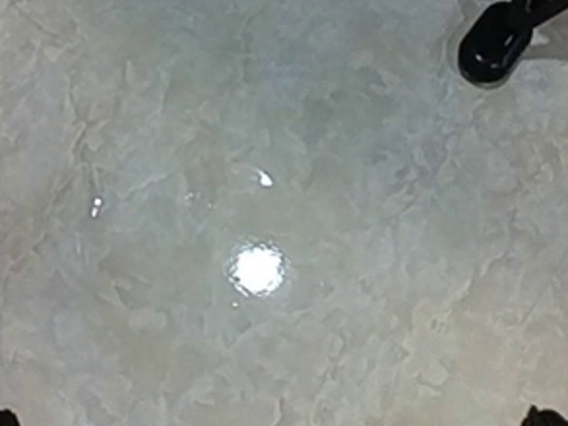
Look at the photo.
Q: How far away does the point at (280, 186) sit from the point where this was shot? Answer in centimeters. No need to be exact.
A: 43 cm.
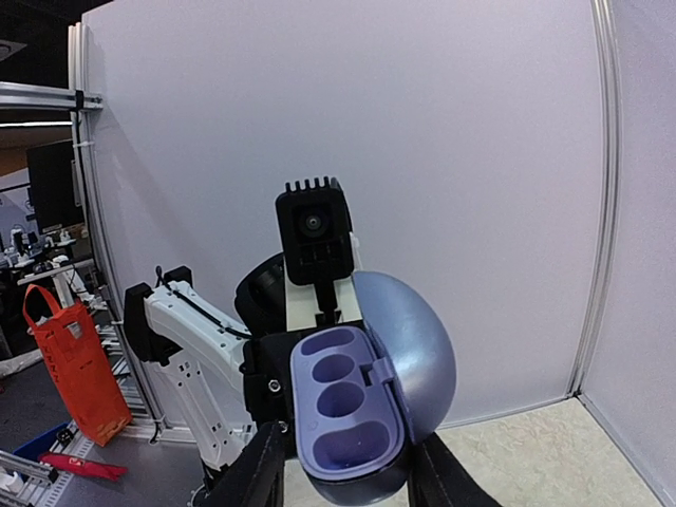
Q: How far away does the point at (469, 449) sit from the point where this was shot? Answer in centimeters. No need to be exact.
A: 62 cm.
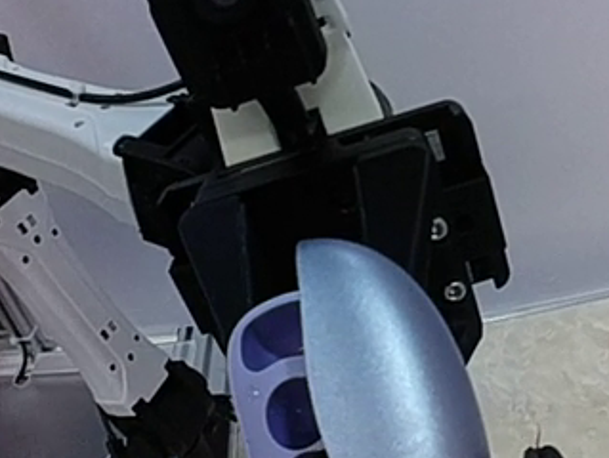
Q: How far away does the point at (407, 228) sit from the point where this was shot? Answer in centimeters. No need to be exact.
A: 15 cm.
